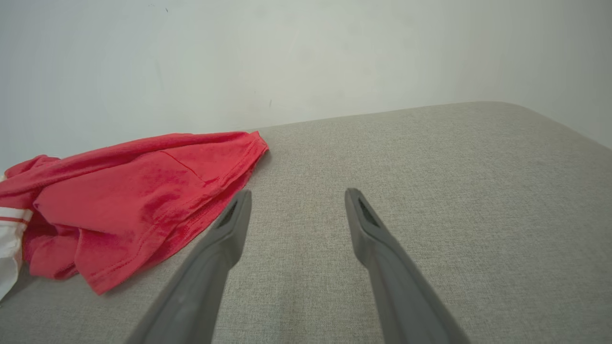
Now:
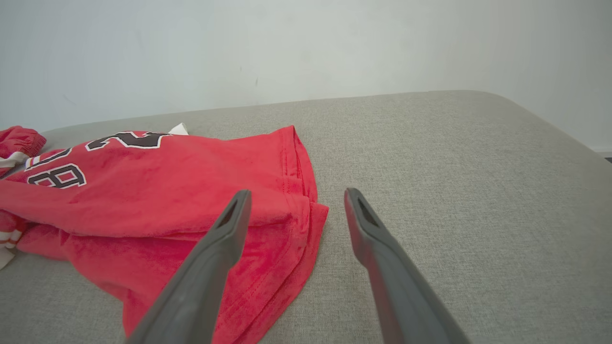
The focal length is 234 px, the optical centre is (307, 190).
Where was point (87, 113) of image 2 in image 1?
[108, 139]
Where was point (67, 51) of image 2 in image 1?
[89, 82]
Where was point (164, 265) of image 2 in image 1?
hidden
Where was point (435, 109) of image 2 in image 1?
[457, 122]
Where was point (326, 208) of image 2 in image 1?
hidden
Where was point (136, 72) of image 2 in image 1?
[154, 99]
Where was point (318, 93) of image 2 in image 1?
[332, 111]
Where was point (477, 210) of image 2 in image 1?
[520, 228]
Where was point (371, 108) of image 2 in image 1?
[390, 124]
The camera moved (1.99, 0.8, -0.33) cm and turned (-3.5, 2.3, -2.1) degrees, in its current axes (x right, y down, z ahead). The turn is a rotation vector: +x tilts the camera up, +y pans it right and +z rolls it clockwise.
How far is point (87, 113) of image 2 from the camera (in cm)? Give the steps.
Same point in image 1: (108, 139)
Lens distortion: too large to triangulate
Estimated depth ≈ 67.5 cm
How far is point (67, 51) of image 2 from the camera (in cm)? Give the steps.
Same point in image 1: (89, 82)
Lens distortion: too large to triangulate
Estimated depth ≈ 57.0 cm
